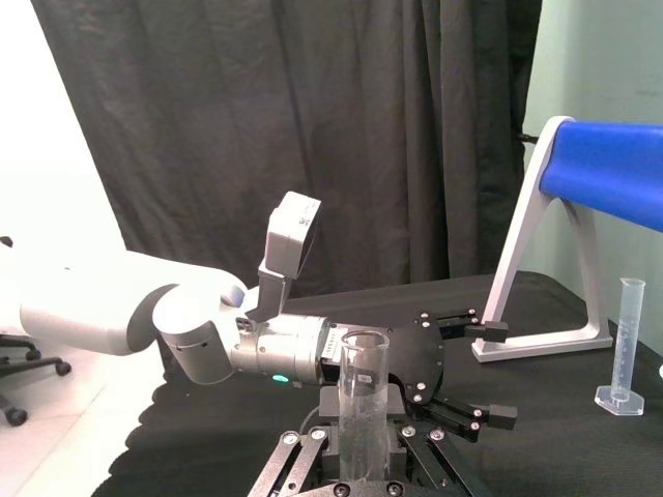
* **extra camera distance the surface at x=376, y=236 compared to the surface at x=137, y=429:** 66.3 centimeters
* **nearer to lens (the surface at x=35, y=352 / the surface at x=84, y=21):** The surface at x=84, y=21
* **far object the surface at x=547, y=94 vs the surface at x=478, y=230:** The surface at x=547, y=94
* **the surface at x=20, y=88 observed depth:** 159.3 centimeters
